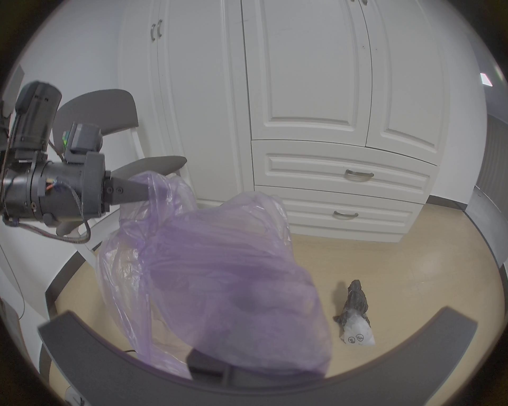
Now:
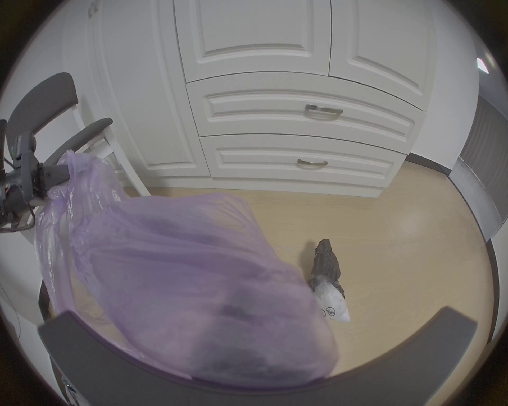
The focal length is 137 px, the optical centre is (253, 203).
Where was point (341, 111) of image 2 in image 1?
[372, 174]
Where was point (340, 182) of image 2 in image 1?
[367, 230]
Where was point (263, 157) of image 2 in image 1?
[306, 207]
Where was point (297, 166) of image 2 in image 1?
[333, 216]
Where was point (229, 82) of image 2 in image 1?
[288, 147]
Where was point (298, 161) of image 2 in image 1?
[334, 212]
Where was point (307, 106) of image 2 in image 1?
[347, 171]
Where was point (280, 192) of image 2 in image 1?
[314, 237]
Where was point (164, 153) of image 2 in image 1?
[217, 193]
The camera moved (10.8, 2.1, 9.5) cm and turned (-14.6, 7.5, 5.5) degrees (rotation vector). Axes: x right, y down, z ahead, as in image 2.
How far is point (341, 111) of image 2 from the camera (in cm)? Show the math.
Match in image 1: (372, 174)
Lens distortion: too large to triangulate
Depth by eye ≈ 30.2 cm
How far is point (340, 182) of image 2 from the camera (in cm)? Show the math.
Match in image 1: (367, 230)
Lens distortion: too large to triangulate
Depth by eye ≈ 50.0 cm
